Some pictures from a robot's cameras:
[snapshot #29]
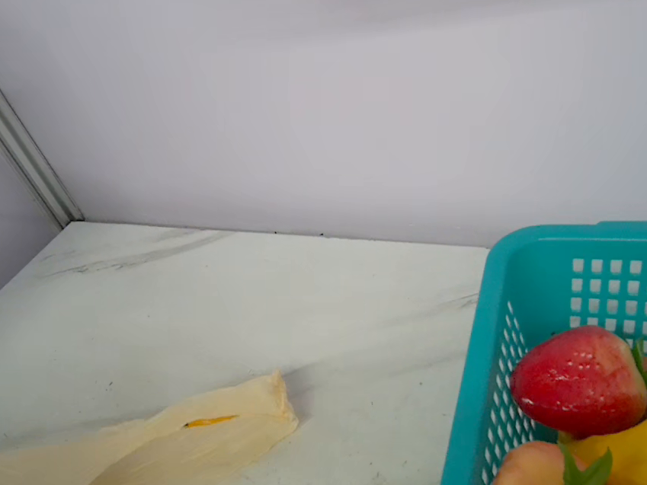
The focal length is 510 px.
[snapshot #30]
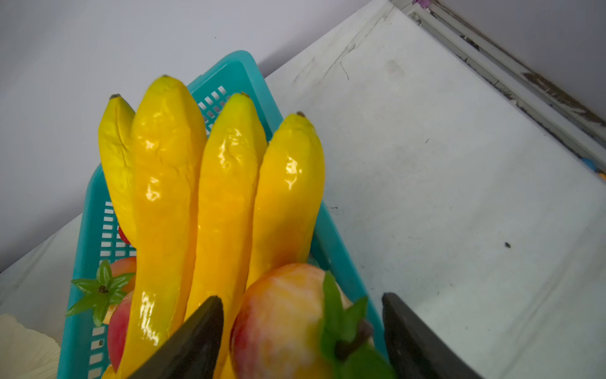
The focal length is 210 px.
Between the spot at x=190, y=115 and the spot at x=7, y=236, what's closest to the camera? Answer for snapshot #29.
the spot at x=190, y=115
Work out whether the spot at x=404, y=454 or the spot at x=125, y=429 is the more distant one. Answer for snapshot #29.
the spot at x=125, y=429
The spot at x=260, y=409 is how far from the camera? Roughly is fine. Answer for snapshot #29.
42 centimetres
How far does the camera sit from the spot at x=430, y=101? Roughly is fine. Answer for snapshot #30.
24 centimetres
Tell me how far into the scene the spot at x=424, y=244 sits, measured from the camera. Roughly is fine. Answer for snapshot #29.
52 centimetres
